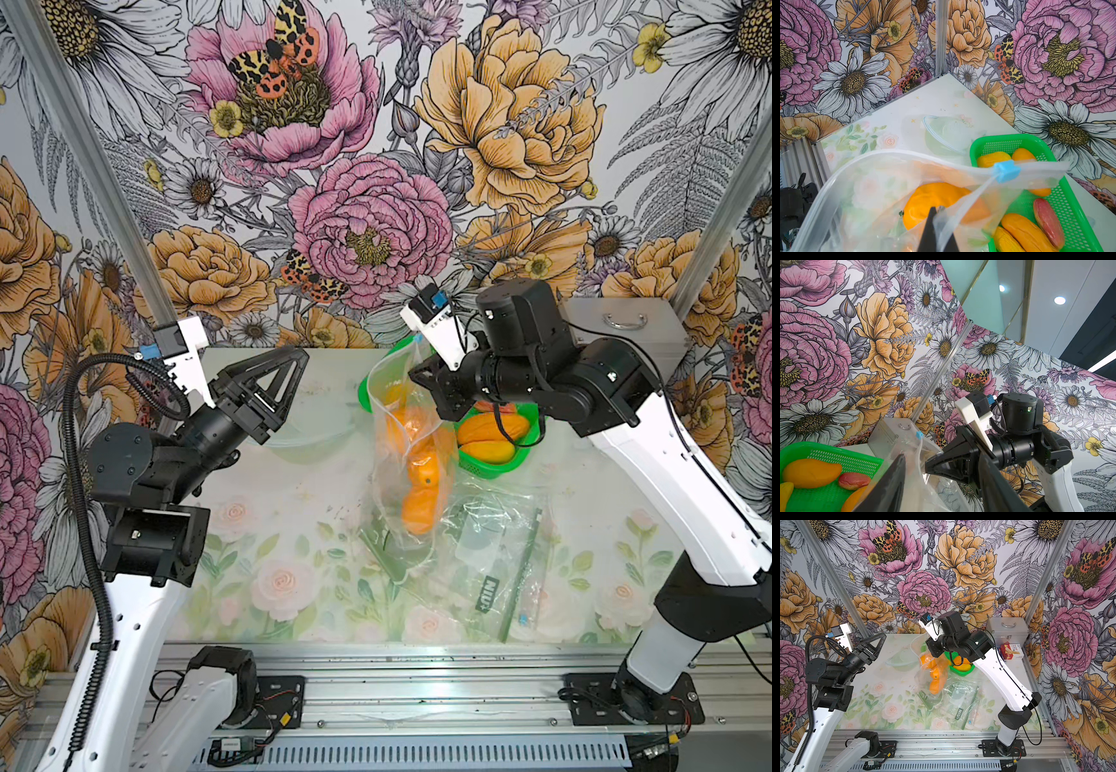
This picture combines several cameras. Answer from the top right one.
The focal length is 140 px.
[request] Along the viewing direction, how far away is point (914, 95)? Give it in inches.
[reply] roughly 27.8 in
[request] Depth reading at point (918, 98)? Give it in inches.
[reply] roughly 27.4 in
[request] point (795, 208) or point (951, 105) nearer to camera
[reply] point (795, 208)
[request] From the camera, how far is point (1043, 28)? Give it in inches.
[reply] roughly 16.4 in
